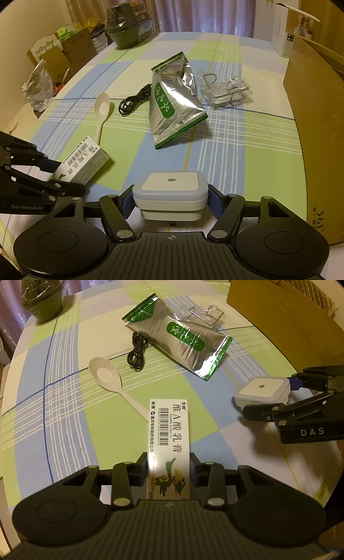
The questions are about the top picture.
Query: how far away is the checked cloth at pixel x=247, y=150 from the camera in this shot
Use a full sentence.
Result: From the viewpoint of this photo, the checked cloth at pixel x=247, y=150 is 20.0 centimeters away.
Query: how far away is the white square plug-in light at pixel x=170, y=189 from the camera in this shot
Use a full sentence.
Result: From the viewpoint of this photo, the white square plug-in light at pixel x=170, y=189 is 11.0 centimeters away.
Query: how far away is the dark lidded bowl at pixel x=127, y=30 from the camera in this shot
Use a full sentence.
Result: From the viewpoint of this photo, the dark lidded bowl at pixel x=127, y=30 is 40.2 centimeters away.
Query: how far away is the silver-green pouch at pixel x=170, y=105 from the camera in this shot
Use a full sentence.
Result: From the viewpoint of this photo, the silver-green pouch at pixel x=170, y=105 is 21.5 centimeters away.
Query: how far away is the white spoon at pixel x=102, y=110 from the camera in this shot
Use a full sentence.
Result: From the viewpoint of this photo, the white spoon at pixel x=102, y=110 is 28.2 centimeters away.
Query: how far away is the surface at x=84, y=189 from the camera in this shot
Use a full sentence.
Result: From the viewpoint of this photo, the surface at x=84, y=189 is 17.9 centimeters away.
